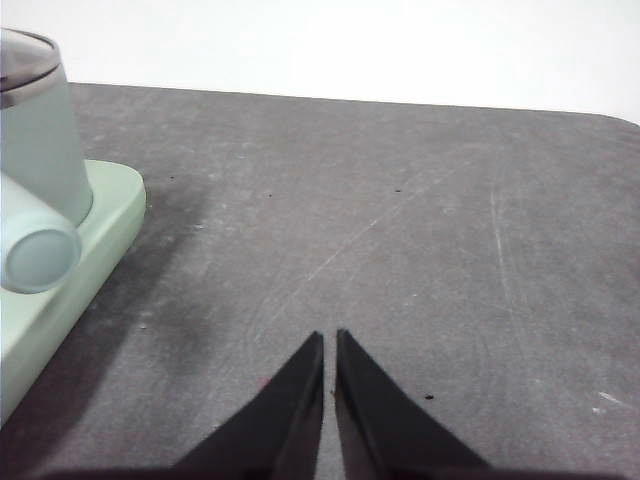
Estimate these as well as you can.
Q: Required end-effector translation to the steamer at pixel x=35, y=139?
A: 0.147 meters to the left, 0.036 meters up, 0.126 meters forward.
